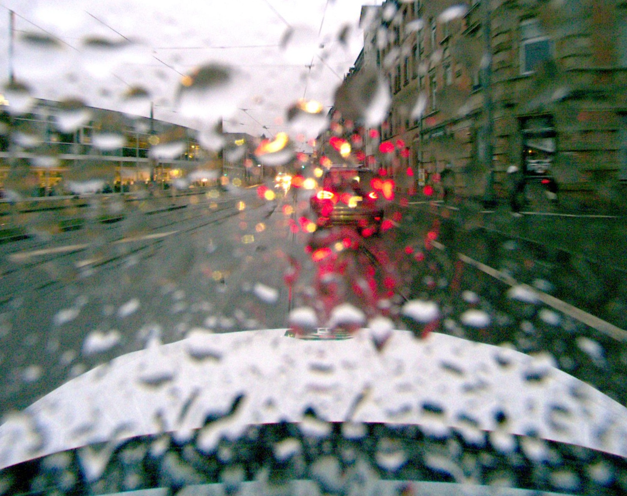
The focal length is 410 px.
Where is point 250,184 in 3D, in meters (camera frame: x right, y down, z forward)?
(-9.38, -9.38, 59.88)

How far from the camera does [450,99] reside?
20.5m

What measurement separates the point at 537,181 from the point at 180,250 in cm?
1292

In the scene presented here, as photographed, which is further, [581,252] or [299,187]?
[299,187]

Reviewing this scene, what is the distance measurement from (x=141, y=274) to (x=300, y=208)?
416cm

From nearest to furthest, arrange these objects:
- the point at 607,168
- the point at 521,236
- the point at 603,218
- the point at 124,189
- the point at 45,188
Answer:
the point at 521,236, the point at 603,218, the point at 607,168, the point at 45,188, the point at 124,189

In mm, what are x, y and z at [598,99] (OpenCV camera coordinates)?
(9781, -5007, 13465)

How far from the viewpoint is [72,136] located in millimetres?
34258

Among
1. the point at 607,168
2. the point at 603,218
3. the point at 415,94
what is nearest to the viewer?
the point at 603,218

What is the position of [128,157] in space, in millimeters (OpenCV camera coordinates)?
(-16339, -7862, 35290)

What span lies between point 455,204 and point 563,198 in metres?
4.22

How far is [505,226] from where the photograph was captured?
443 inches

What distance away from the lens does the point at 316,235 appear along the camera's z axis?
9.85 metres

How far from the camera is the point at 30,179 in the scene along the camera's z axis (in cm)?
2898

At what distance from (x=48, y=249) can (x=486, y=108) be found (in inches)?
564

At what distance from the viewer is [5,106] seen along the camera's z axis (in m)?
25.8

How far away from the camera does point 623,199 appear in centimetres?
1424

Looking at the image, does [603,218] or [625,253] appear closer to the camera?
[625,253]

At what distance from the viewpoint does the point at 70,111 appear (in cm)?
2961

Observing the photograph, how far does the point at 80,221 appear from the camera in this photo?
46.4 feet

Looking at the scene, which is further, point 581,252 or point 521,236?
point 521,236

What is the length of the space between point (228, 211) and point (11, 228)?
7734mm

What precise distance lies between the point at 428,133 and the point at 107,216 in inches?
713
